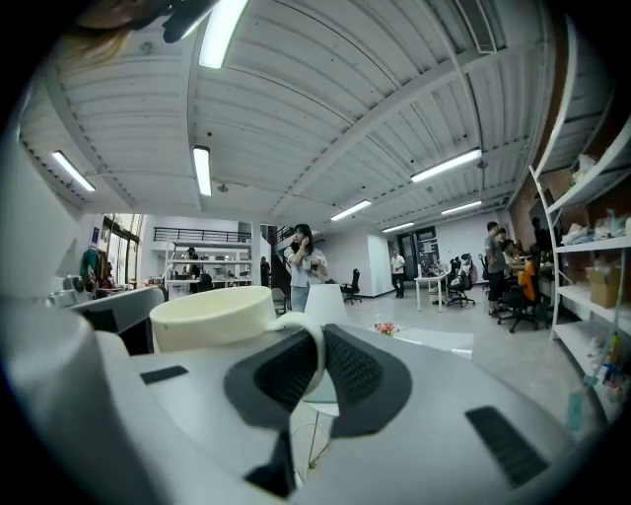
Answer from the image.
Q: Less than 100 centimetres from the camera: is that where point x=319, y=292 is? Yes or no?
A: Yes.
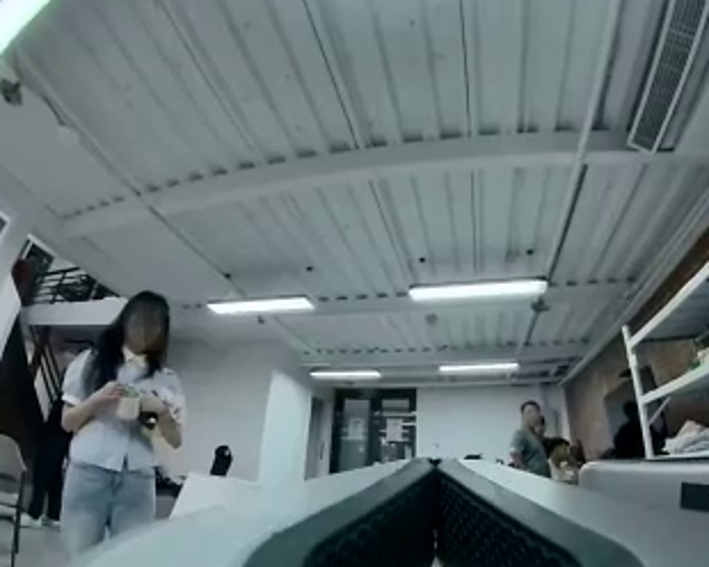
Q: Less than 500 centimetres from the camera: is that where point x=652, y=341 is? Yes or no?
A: Yes.
